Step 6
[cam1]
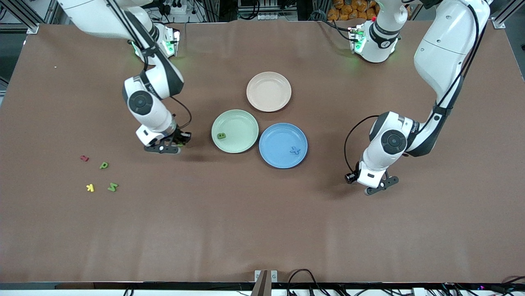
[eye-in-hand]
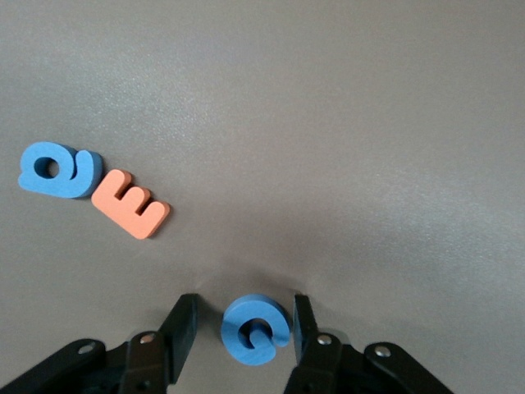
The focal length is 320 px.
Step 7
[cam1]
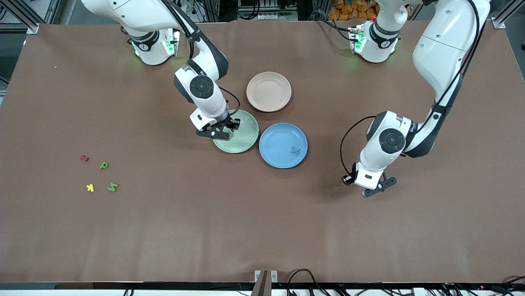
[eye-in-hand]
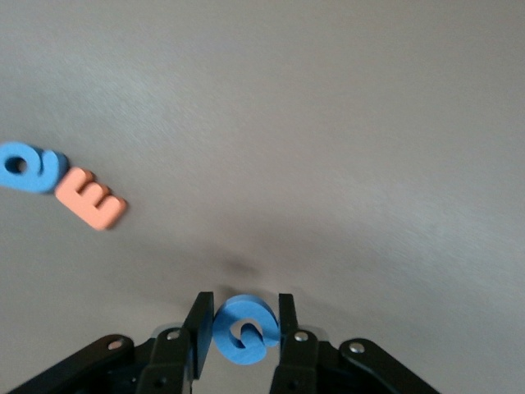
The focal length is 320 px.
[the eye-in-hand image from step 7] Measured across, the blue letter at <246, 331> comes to 3.2 cm.
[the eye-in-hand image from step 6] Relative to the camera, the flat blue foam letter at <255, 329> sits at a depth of 15.2 cm.
